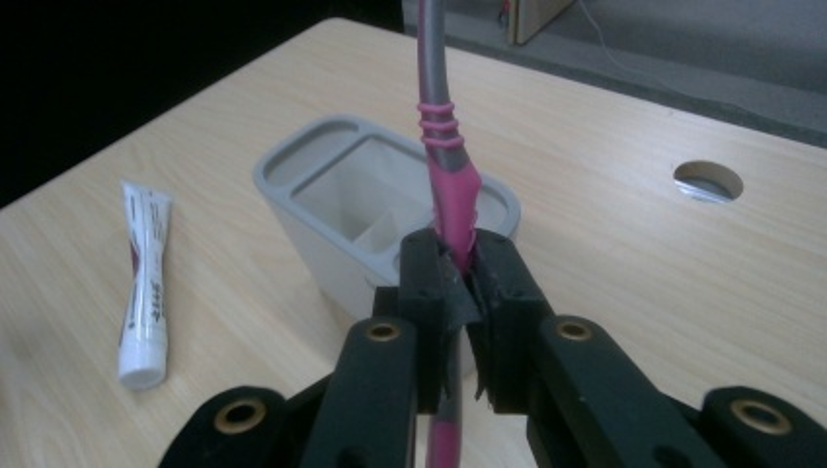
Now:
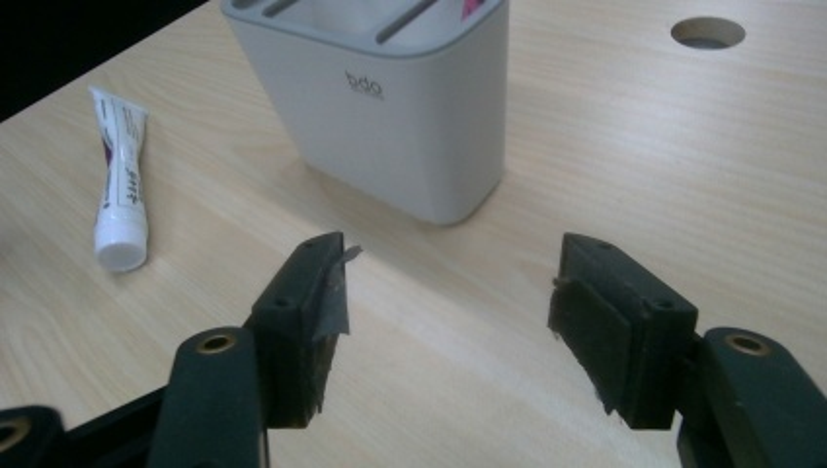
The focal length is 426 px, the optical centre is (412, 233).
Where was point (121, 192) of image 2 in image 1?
[146, 309]
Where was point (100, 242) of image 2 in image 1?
[124, 366]
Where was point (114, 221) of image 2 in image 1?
[138, 343]
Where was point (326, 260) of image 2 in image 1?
on the gripper
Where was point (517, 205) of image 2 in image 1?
hidden
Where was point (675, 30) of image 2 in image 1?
[678, 170]
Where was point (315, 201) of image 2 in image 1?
[326, 331]
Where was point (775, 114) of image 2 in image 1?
[764, 288]
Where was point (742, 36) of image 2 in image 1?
[740, 187]
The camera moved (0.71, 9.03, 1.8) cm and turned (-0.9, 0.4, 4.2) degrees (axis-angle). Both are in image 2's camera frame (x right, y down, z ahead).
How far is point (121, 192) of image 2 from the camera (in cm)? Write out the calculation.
In image 1: (146, 309)
Lens distortion: small
With the camera's turn undone = (146, 309) rotated by (0.9, -0.4, -4.2) degrees = (149, 322)
Shift in y = 322 − 192 = 130 px
Pixels from centre = 322 − 233 = 89 px
Depth = (focal length × move down − pixels from centre × move ahead) ÷ shift = (426 × 9.03 − 89 × 1.8) ÷ 130 = (3846.78 − 160.2) ÷ 130 = 3686.58 ÷ 130 = 28.4 cm
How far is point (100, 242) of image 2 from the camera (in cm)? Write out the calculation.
In image 1: (124, 366)
Lens distortion: small
With the camera's turn undone = (124, 366) rotated by (0.9, -0.4, -4.2) degrees = (131, 380)
Shift in y = 380 − 242 = 138 px
Pixels from centre = 380 − 233 = 147 px
Depth = (focal length × move down − pixels from centre × move ahead) ÷ shift = (426 × 9.03 − 147 × 1.8) ÷ 138 = (3846.78 − 264.6) ÷ 138 = 3582.18 ÷ 138 = 26.0 cm
